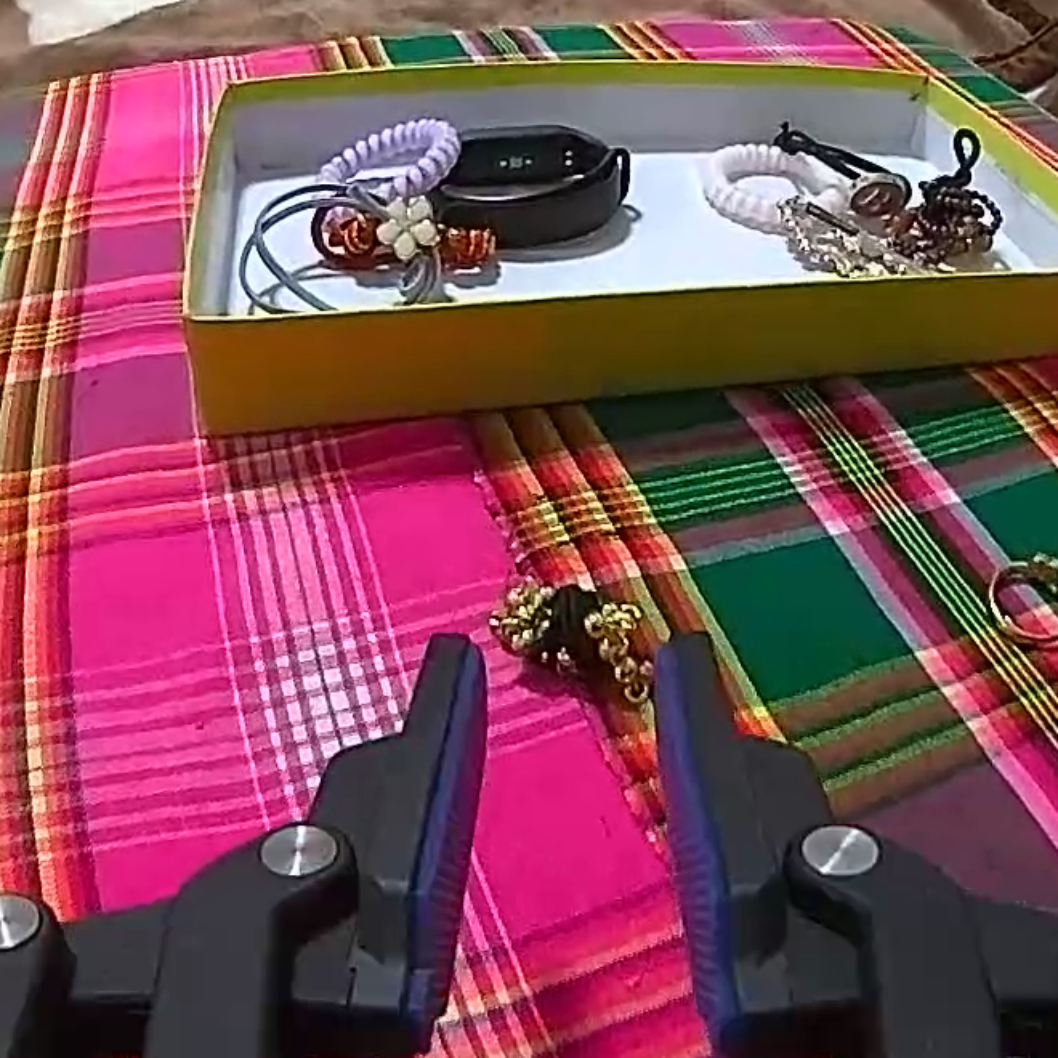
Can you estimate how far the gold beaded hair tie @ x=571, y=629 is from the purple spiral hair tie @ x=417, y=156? 0.188 m
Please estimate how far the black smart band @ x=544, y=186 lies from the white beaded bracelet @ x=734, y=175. 0.071 m
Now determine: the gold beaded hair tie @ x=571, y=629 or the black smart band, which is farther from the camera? the black smart band
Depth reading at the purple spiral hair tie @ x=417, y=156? 0.313 m
